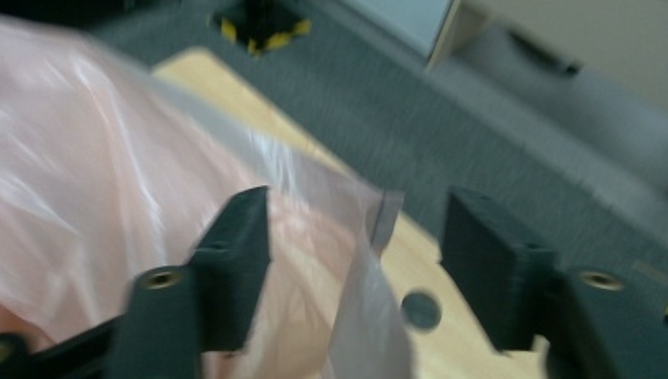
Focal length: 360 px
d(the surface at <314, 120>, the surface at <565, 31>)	0.866 m
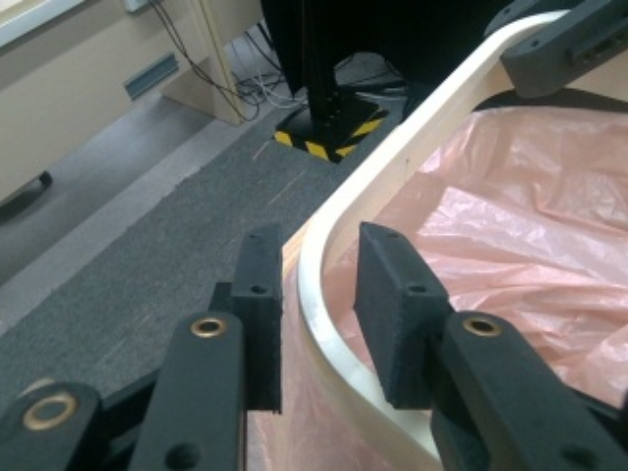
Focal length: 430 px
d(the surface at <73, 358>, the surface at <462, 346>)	1.357 m
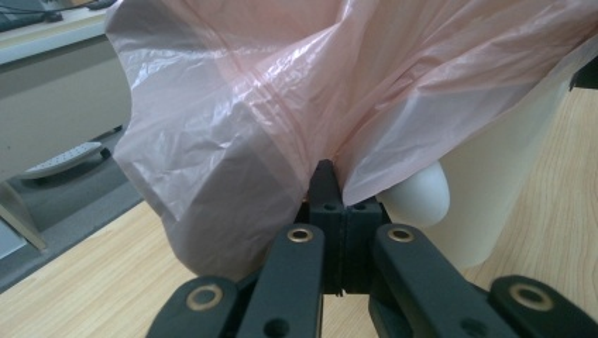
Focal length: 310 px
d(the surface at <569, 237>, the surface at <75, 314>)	0.468 m
